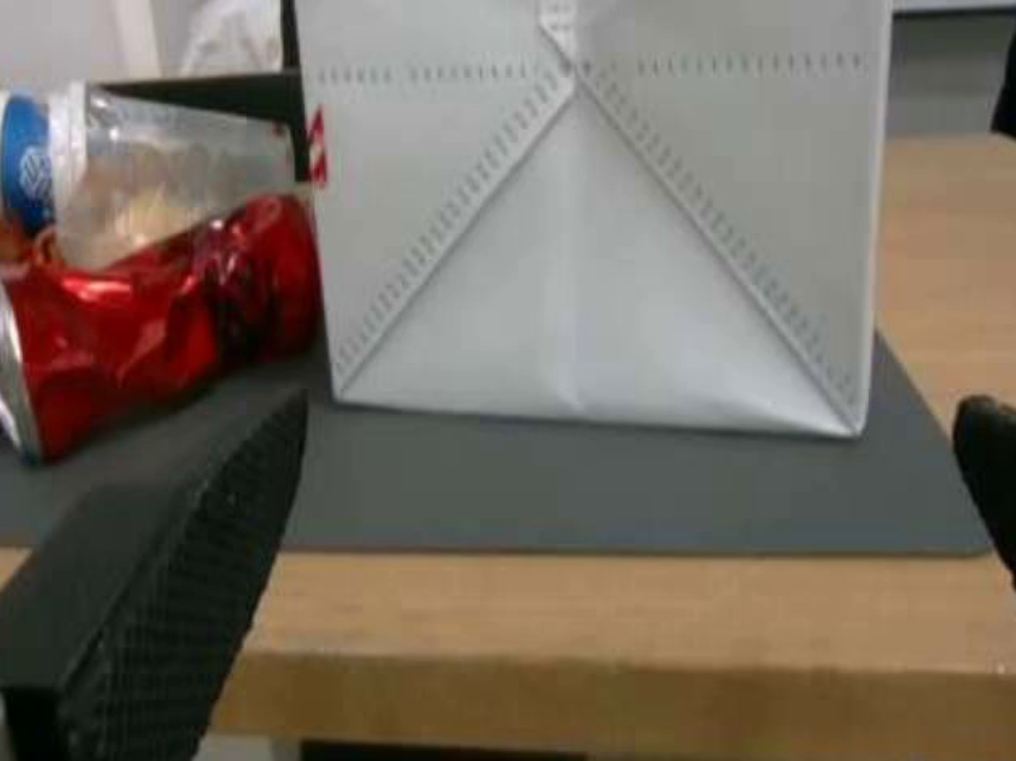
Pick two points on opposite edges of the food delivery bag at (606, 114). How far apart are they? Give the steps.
Physical size ≈ 19.2 cm
Edge pixels: (307, 114), (883, 114)
Apparent size = 883 - 307 = 576 px
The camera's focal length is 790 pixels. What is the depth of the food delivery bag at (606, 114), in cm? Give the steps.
Distance = focal length · physical size / apparent size = 790 · 19.2 / 576 = 26.3 cm
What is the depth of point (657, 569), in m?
0.201
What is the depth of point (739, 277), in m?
0.257
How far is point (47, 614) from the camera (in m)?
0.072
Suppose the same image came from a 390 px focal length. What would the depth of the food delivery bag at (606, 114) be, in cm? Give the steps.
Distance = focal length · physical size / apparent size = 390 · 19.2 / 576 = 13.0 cm
